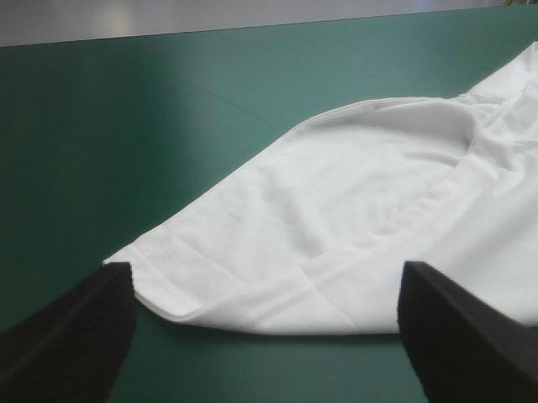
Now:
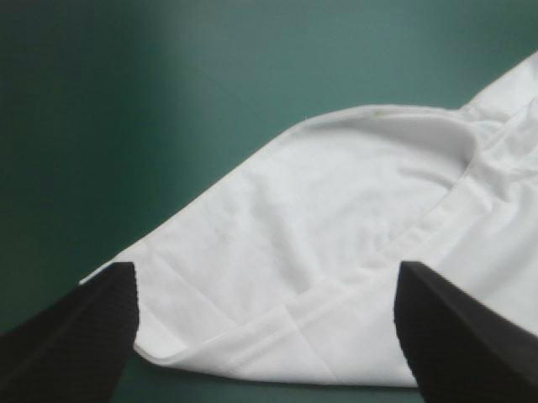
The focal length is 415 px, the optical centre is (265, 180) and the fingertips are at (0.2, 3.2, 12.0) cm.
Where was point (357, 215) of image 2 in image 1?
[366, 193]
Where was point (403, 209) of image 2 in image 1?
[410, 185]
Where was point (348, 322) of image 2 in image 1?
[364, 279]
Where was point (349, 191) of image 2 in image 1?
[356, 173]
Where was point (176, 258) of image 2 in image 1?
[194, 238]
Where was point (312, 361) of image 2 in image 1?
[331, 313]
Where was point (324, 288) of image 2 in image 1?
[337, 252]
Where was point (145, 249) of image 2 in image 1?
[164, 232]
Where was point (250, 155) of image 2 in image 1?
[260, 152]
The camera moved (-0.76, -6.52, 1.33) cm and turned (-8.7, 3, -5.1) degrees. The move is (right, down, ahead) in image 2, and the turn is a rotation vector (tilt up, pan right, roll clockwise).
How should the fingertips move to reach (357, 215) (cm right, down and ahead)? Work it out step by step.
In image 1: (366, 193)
Lens distortion: small
Corrected for the turn = (366, 193) rotated by (8.7, -3, 5.1) degrees = (345, 138)
Shift in y = 138 - 215 = -77 px
Pixels from centre = 138 - 180 = -42 px
Depth = (focal length * move down - pixels from centre * move ahead) / shift = (415 * (-6.52) - (-42) * 1.33) / (-77) = (-2705.8 - (-55.86)) / (-77) = -2649.94 / (-77) = 34.4 cm
Right of the camera = (x - centre x) * depth / focal length = (357 - 265) * 34.4 / 415 = 7.6 cm
Down from the camera = (y - centre y) * depth / focal length = (215 - 180) * 34.4 / 415 = 2.9 cm
From the fingertips = (right, down, depth) - fingertips = (7.6, 2.9, 34.4) - (0.2, 3.2, 12.0) = (7.4, -0.3, 22.4) cm
If I closed now, would that point be between the fingertips? no
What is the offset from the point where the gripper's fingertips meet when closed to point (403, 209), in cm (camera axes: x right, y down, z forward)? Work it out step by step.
In image 1: (410, 185)
Lens distortion: small
Corrected for the turn = (410, 185) rotated by (8.7, -3, 5.1) degrees = (389, 134)
Shift in y = 134 - 209 = -75 px
Pixels from centre = 134 - 180 = -46 px
Depth = (focal length * move down - pixels from centre * move ahead) / shift = (415 * (-6.52) - (-46) * 1.33) / (-75) = (-2705.8 - (-61.18)) / (-75) = -2644.62 / (-75) = 35.3 cm
Right of the camera: about 11.6 cm
Down from the camera: about 2.4 cm
From the fingertips = (right, down, depth) - fingertips = (11.6, 2.4, 35.3) - (0.2, 3.2, 12.0) = (11.4, -0.8, 23.3) cm
If I closed now, would that point be between the fingertips? no
